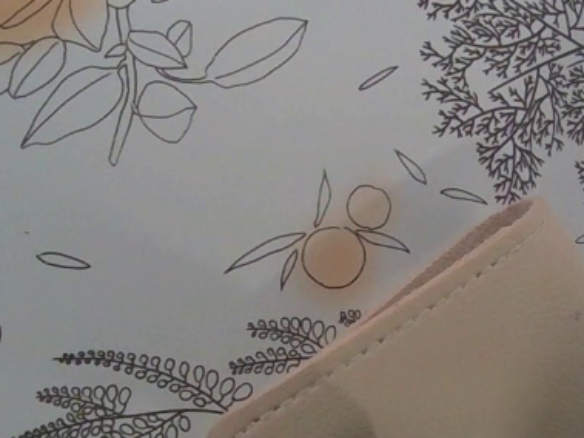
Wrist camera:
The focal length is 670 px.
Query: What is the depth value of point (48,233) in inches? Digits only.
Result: 3.9
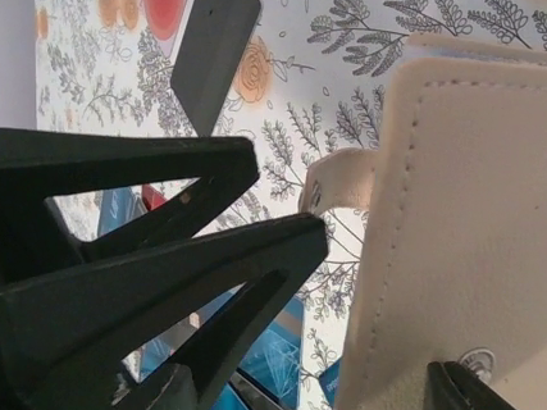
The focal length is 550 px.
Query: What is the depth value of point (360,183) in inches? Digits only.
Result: 6.0
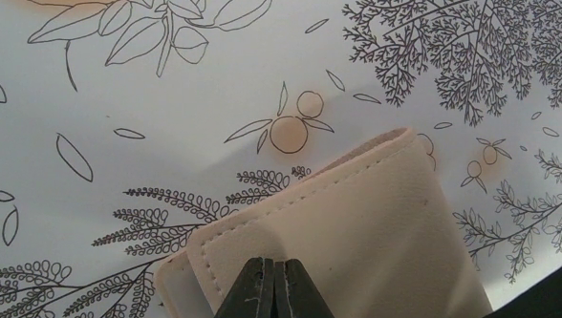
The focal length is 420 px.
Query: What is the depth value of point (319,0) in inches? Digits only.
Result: 4.7
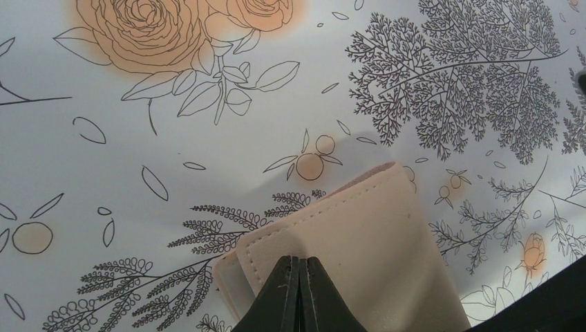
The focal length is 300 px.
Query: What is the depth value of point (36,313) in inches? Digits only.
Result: 3.3
